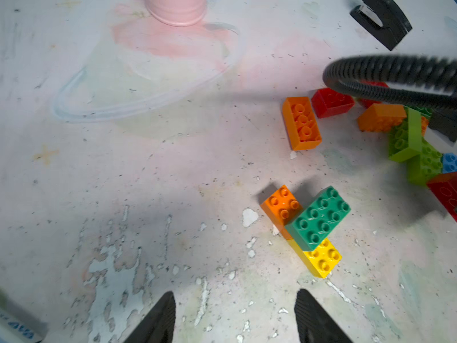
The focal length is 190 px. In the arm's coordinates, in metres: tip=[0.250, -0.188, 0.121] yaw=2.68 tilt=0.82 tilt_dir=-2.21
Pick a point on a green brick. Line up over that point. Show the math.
Green brick: pixel (311, 226)
Going straight down, the gripper lands at: (216, 272)
Gap right in the image ≈ 0.090 m
Gap up in the image ≈ 0.040 m
Image right, in the arm's axes = (cos(yaw), sin(yaw)) = (cos(2.68), sin(2.68)) = (-0.895, 0.445)
Image up, in the arm's axes = (-sin(yaw), cos(yaw)) = (-0.445, -0.895)
Move = gap right × image right + gap up × image up = 0.090 × (-0.895, 0.445) + 0.040 × (-0.445, -0.895) = (-0.098, 0.004) m
New position = tip + move = (0.250, -0.188) + (-0.098, 0.004) = (0.152, -0.184) m
Distance to move = √((-0.098)² + 0.004²) = 0.098 m
Lined up already (within 0.02 m)? 0.098 ≥ 0.02, so no
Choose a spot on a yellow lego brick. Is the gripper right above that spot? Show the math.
Yellow lego brick: pixel (321, 260)
Going straight down, the gripper lands at: (216, 272)
Gap right in the image ≈ 0.108 m
Gap up in the image ≈ 0.010 m
Image right, in the arm's axes = (cos(yaw), sin(yaw)) = (cos(2.68), sin(2.68)) = (-0.895, 0.445)
Image up, in the arm's axes = (-sin(yaw), cos(yaw)) = (-0.445, -0.895)
Move = gap right × image right + gap up × image up = 0.108 × (-0.895, 0.445) + 0.010 × (-0.445, -0.895) = (-0.101, 0.039) m
New position = tip + move = (0.250, -0.188) + (-0.101, 0.039) = (0.149, -0.149) m
Distance to move = √((-0.101)² + 0.039²) = 0.108 m
Lined up (within 0.02 m)? 0.108 ≥ 0.02, so no
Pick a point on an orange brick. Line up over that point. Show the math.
Orange brick: pixel (384, 116)
Going straight down, the gripper lands at: (216, 272)
Gap right in the image ≈ 0.215 m
Gap up in the image ≈ 0.178 m
Image right, in the arm's axes = (cos(yaw), sin(yaw)) = (cos(2.68), sin(2.68)) = (-0.895, 0.445)
Image up, in the arm's axes = (-sin(yaw), cos(yaw)) = (-0.445, -0.895)
Move = gap right × image right + gap up × image up = 0.215 × (-0.895, 0.445) + 0.178 × (-0.445, -0.895) = (-0.272, -0.064) m
New position = tip + move = (0.250, -0.188) + (-0.272, -0.064) = (-0.022, -0.252) m
Distance to move = √((-0.272)² + (-0.064)²) = 0.279 m
Lined up already (within 0.02 m)? 0.279 ≥ 0.02, so no
